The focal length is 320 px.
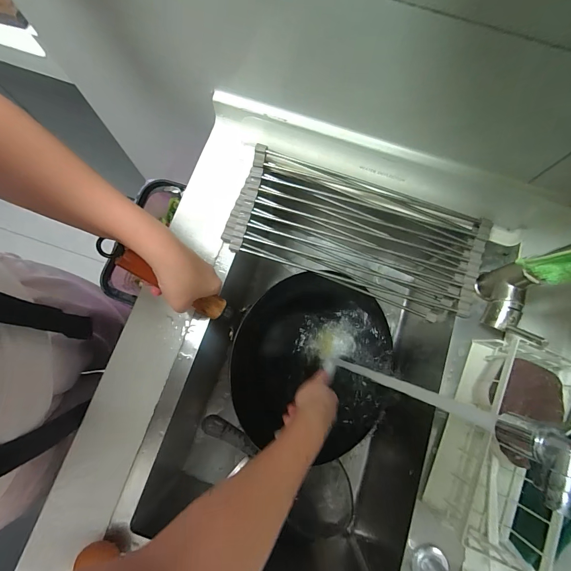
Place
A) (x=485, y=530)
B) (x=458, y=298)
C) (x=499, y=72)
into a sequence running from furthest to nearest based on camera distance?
(x=458, y=298), (x=485, y=530), (x=499, y=72)

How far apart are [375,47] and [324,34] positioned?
0.063 metres

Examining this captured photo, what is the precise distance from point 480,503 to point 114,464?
0.470m

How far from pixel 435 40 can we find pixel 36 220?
1.397 metres

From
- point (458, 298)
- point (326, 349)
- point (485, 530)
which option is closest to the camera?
point (485, 530)

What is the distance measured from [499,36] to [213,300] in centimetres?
42.5

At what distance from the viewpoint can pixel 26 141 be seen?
0.276 meters

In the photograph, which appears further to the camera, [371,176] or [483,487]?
[371,176]

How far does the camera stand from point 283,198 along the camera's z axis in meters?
0.500

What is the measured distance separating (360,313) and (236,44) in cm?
47.7

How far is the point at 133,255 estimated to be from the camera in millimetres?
368

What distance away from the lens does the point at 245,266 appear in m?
0.669

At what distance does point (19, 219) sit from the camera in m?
1.176

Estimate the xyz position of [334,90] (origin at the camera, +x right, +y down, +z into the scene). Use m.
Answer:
(0.070, -0.277, 0.454)

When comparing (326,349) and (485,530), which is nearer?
(485,530)

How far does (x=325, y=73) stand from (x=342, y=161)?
0.120 metres

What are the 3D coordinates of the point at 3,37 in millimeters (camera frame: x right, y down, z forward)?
(-490, -431, 554)

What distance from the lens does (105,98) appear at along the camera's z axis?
0.604m

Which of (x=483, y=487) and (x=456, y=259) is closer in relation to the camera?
(x=483, y=487)

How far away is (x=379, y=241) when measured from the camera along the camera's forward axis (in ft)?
1.623

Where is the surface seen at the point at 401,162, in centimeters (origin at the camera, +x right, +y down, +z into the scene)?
(17.8, -18.9, 49.0)

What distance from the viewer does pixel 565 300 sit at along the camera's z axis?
45.2 cm

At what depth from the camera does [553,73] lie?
0.327 m
